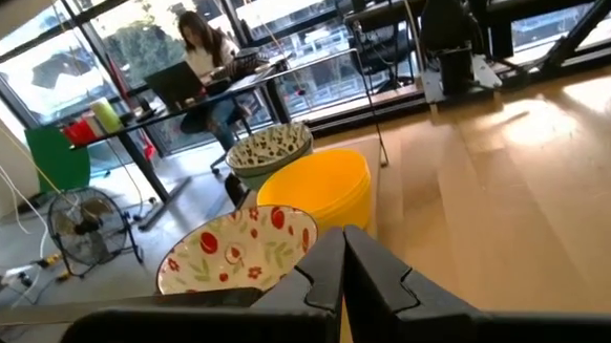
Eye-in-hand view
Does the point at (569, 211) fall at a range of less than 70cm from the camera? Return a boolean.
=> True
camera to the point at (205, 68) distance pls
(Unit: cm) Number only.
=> 251.7
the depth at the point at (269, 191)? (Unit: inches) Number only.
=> 14.6
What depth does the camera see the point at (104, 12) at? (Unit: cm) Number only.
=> 317.5
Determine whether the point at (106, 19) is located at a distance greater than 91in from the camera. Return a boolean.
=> True
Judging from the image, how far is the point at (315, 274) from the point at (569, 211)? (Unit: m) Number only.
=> 0.364
